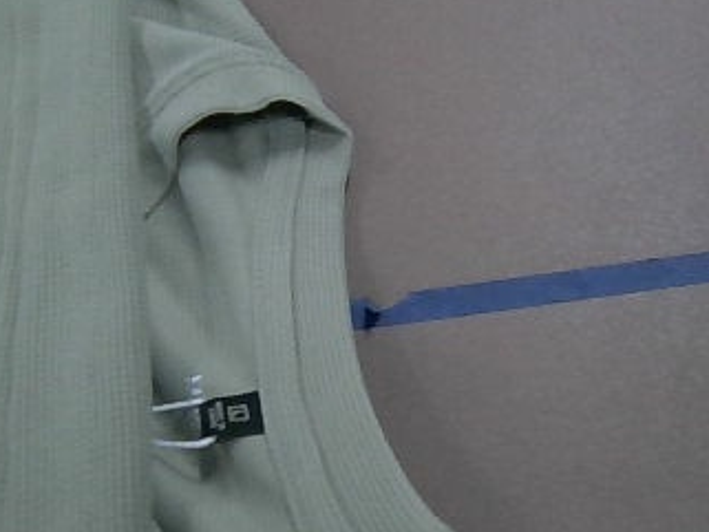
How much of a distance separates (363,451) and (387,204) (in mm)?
84

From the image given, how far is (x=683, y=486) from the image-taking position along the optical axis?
0.233 metres

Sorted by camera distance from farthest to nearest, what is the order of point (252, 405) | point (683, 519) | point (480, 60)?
point (480, 60) → point (252, 405) → point (683, 519)

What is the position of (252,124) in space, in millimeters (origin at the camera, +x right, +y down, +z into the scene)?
(-30, -42, 317)

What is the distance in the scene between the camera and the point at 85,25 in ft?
1.163

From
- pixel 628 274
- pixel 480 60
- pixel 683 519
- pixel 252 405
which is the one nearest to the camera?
pixel 683 519

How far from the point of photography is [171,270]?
0.933 ft

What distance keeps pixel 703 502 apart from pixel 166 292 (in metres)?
0.148

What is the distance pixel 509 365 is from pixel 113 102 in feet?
0.503

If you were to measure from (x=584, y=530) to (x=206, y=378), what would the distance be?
101mm

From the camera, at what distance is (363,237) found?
0.289m

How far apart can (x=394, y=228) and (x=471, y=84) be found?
0.061 m

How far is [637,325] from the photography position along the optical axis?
26.2cm

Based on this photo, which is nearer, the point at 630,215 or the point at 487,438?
the point at 487,438

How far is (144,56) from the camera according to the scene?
345mm

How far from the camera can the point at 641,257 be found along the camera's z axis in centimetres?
27.5

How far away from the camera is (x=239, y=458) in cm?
24.4

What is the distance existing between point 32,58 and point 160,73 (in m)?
0.044

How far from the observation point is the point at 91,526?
22.7 centimetres

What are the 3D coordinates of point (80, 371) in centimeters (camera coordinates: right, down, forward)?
(-6.7, 2.7, 26.1)

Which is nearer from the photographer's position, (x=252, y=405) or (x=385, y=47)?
(x=252, y=405)

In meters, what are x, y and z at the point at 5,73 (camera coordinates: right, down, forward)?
(-0.110, -0.060, 0.344)
